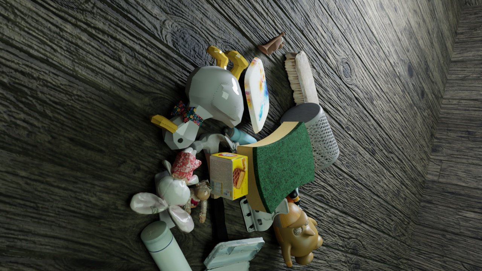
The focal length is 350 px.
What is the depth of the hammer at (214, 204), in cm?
94.8
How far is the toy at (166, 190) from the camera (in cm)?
80.4
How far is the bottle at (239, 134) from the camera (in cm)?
99.2
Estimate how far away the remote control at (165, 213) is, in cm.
84.4
